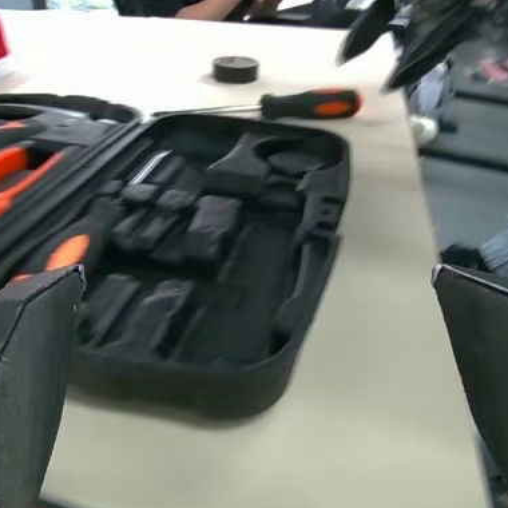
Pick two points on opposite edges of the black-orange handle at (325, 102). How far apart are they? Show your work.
Actual size ~ 8.5 cm
Opposite edges: (261, 102), (361, 102)
Size in the image = 361 - 261 = 100 px
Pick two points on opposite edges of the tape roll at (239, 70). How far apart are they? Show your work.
Actual size ~ 4.6 cm
Opposite edges: (213, 70), (258, 70)
Size in the image = 258 - 213 = 45 px
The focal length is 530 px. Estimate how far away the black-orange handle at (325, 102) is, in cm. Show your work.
Distance = focal length * actual size / size in the image = 530 * 8.5 / 100 = 45.0 cm
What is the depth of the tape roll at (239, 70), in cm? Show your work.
Distance = focal length * actual size / size in the image = 530 * 4.6 / 45 = 54.2 cm
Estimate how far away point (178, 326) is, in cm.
20.7
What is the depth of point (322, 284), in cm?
21.3
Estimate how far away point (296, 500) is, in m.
0.16
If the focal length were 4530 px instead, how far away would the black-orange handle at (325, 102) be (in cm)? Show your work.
Distance = focal length * actual size / size in the image = 4530 * 8.5 / 100 = 385.1 cm
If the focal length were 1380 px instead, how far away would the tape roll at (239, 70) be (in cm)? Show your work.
Distance = focal length * actual size / size in the image = 1380 * 4.6 / 45 = 141.1 cm
